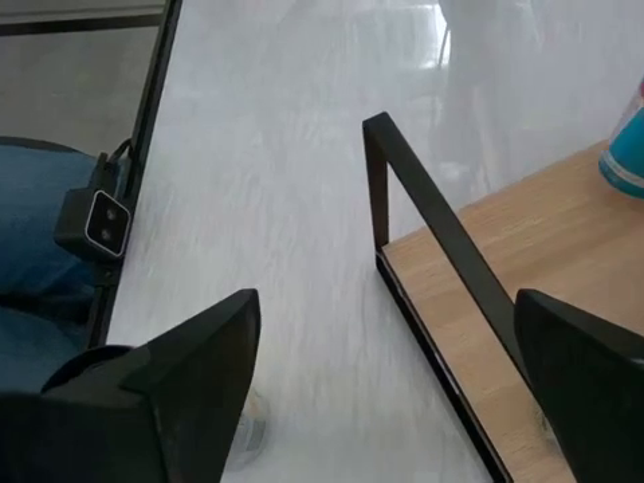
> camera to point 7,244 distance pls
Report lengths in centimetres. No need to be exact.
54 cm
> Which is nearest the camera out of point 275,376 and point 243,211?
point 275,376
> How far does the camera sit from point 146,112 in centimetres? No need to be exact.
44 cm
> Checking: how far is point 211,173 from point 275,376 in centimetres? No need to be exact.
19 cm
> Depth of point 328,89 from the viewer in centimetres? No need to be exact.
42 cm
> How far back from the lens is point 211,173 in centimetres? No need to be exact.
40 cm
> What is the depth value of point 544,129 in centimetres? No need to be exact.
37 cm
> What's the length of the vector from point 544,129 to point 328,89 in centimetres? No need to be exact.
20 cm
